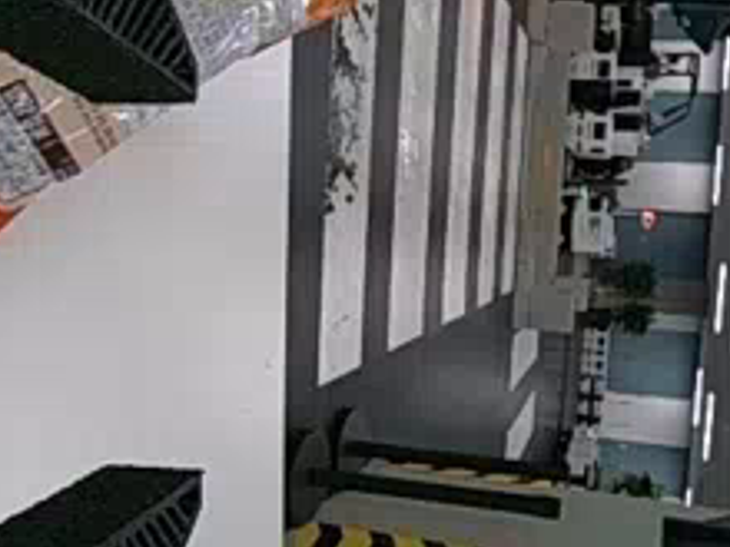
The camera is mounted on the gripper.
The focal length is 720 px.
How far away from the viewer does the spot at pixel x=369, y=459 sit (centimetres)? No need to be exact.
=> about 307 centimetres
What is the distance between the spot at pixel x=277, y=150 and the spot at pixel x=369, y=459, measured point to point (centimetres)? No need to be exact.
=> about 260 centimetres
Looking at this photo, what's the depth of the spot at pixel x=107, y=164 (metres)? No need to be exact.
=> about 0.46 metres
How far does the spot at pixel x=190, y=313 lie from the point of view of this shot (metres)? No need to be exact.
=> about 0.54 metres
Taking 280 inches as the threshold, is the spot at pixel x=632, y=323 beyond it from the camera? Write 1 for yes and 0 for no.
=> 1
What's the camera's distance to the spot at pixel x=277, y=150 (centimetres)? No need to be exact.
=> about 64 centimetres
